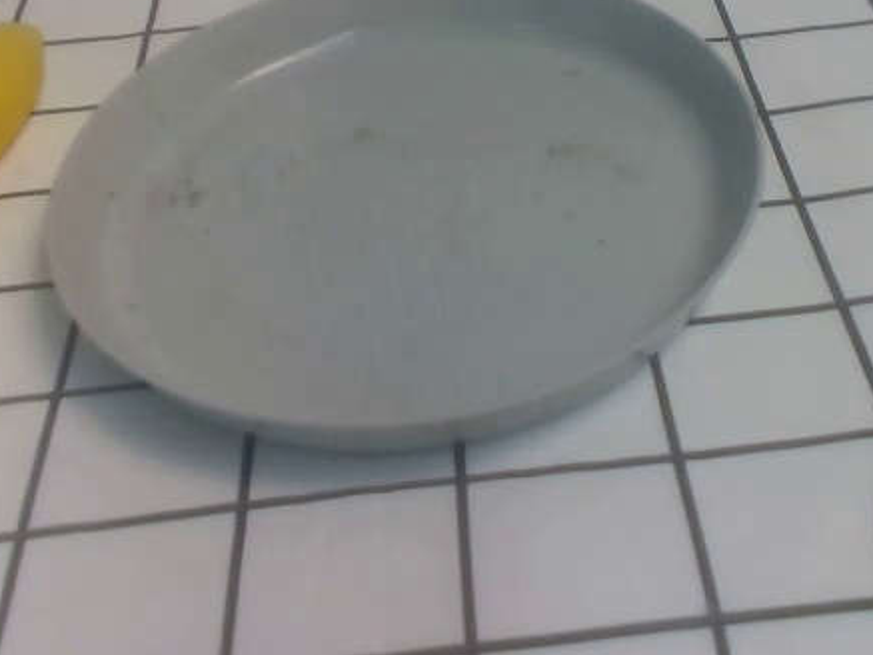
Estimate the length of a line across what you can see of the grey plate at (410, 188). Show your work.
Real size ≈ 18.5 cm
Edge pixels: (48, 207), (756, 207)
Apparent size = 756 - 48 = 708 px
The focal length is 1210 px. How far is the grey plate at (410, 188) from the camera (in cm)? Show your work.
Distance from the camera = focal length × real size / apparent size = 1210 × 18.5 / 708 = 31.6 cm
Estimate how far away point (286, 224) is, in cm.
33.6
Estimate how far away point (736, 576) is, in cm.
24.8
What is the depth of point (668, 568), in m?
0.250
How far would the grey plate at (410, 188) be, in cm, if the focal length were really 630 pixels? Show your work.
Distance from the camera = focal length × real size / apparent size = 630 × 18.5 / 708 = 16.5 cm
